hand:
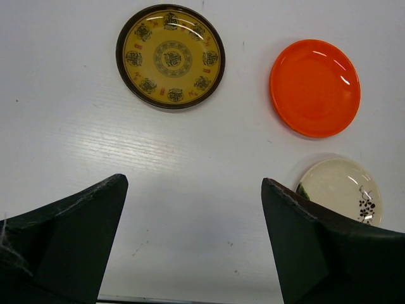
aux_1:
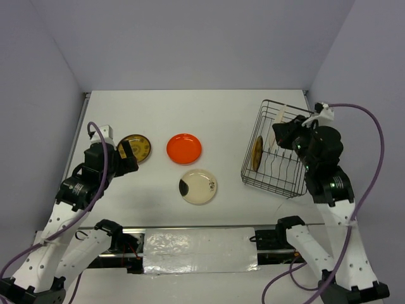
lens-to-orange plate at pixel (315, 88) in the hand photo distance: 0.385 metres
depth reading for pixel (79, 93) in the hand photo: 0.331 metres
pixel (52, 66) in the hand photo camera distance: 0.327 metres
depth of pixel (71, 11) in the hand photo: 0.337 metres
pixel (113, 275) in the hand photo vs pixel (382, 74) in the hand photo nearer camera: pixel (113, 275) in the hand photo
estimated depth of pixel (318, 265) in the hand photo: 0.076 metres
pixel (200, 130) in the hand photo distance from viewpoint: 0.355 metres
